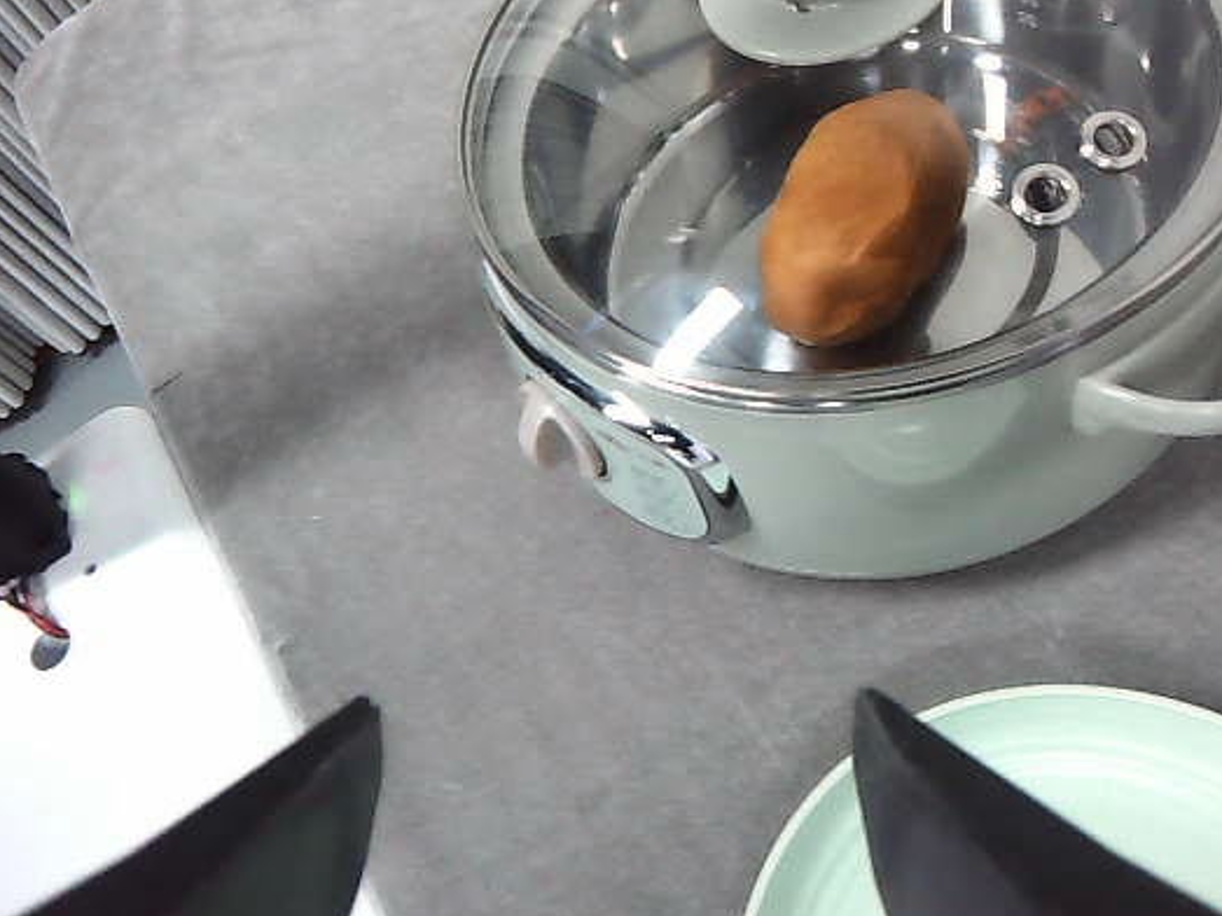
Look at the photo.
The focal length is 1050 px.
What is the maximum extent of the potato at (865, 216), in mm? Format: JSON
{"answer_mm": 88}
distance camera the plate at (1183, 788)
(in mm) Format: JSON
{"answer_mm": 317}
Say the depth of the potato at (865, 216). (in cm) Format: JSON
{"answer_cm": 32.8}
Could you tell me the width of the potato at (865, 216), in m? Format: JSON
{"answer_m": 0.061}
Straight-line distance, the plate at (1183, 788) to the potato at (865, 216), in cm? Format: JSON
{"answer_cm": 19.7}
